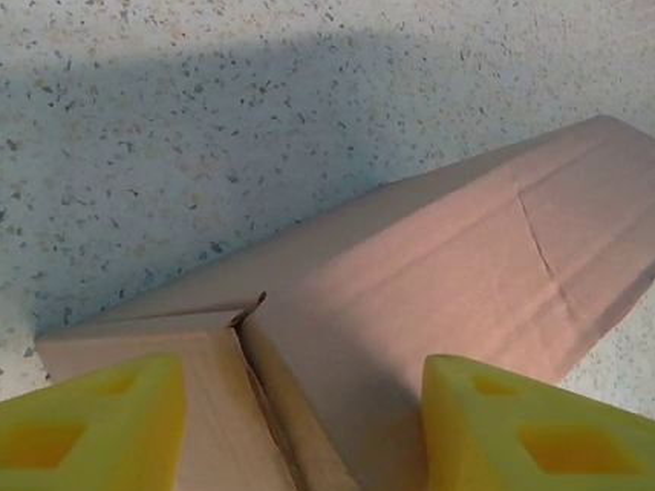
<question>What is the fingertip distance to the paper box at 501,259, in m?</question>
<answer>0.052 m</answer>
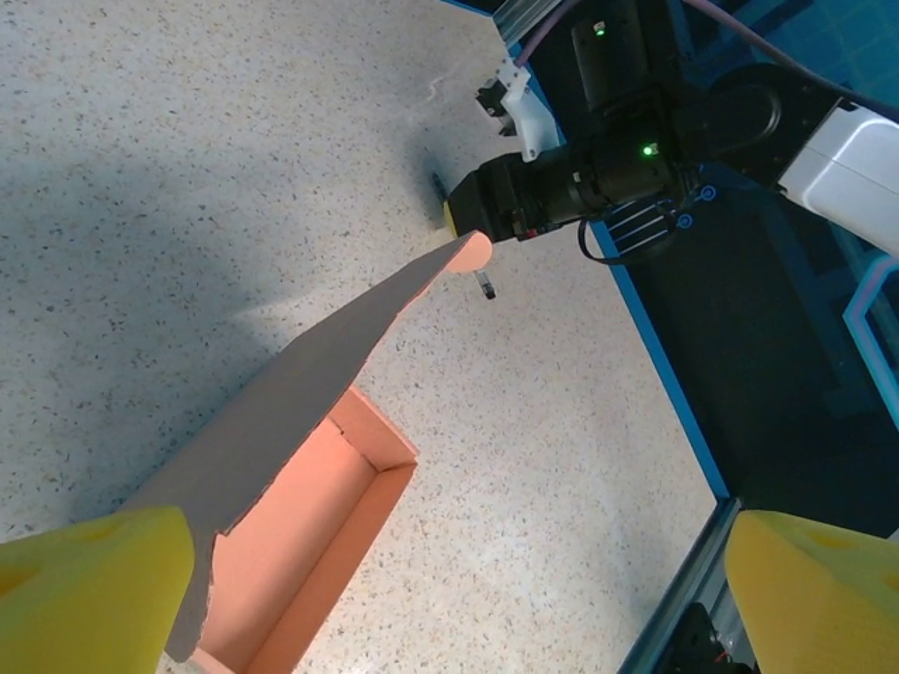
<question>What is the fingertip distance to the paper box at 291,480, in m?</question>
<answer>0.255 m</answer>
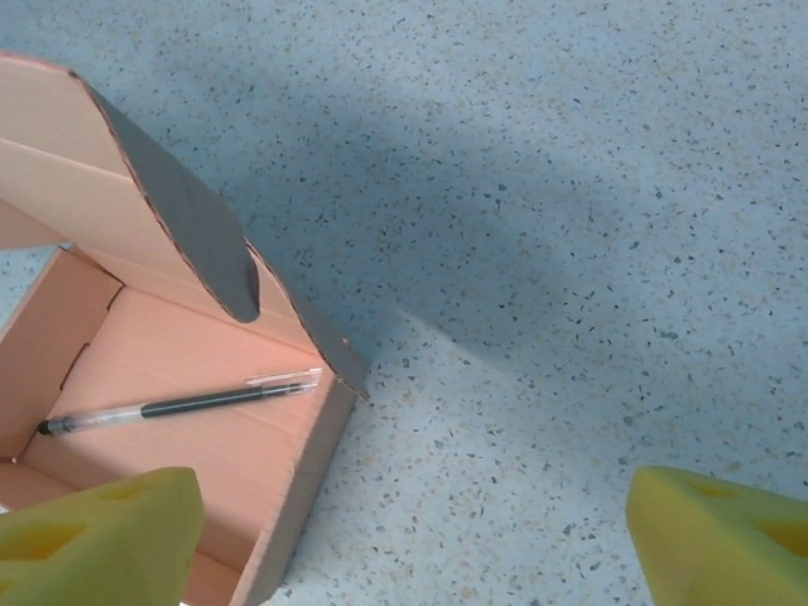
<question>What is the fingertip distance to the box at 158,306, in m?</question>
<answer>0.215 m</answer>
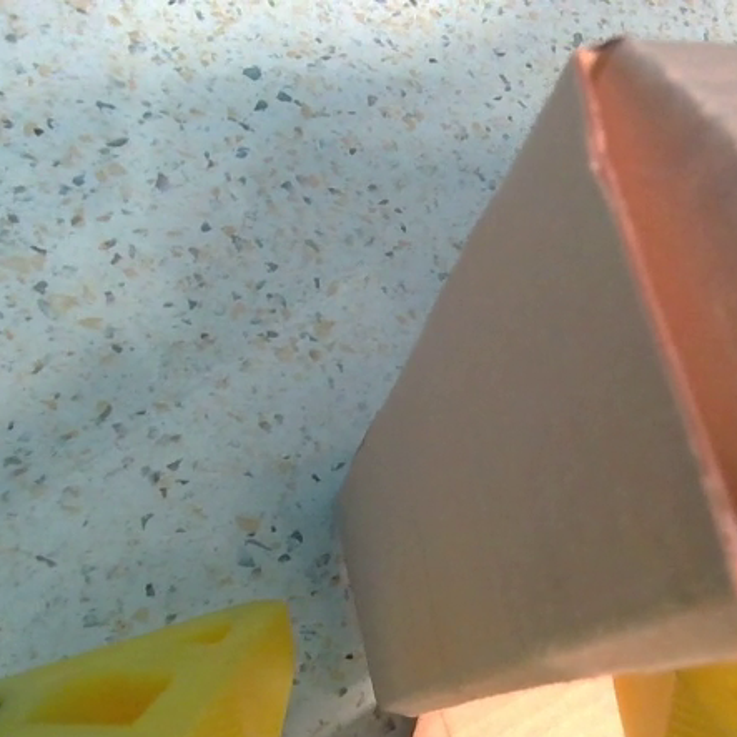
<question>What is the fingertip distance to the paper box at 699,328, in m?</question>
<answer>0.062 m</answer>
